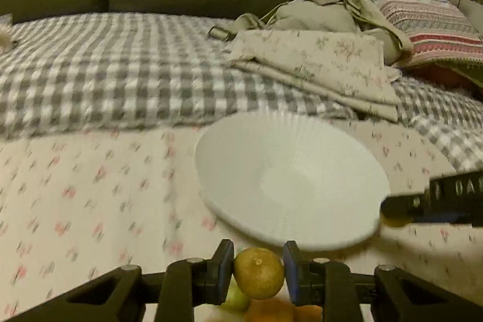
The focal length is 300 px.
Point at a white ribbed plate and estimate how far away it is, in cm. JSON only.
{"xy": [284, 177], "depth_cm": 35.0}
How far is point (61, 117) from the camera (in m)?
0.33
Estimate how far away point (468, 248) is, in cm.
29.9
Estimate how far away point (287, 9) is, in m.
0.69
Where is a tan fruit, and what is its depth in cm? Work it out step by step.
Location: (259, 275)
Edge pixels: (258, 247), (258, 299)
Apparent span = 299 - 247 = 52 px
Physical span ≈ 2.6 cm
Distance from the camera = focal length × physical span / apparent span = 300 × 2.6 / 52 = 15.0 cm
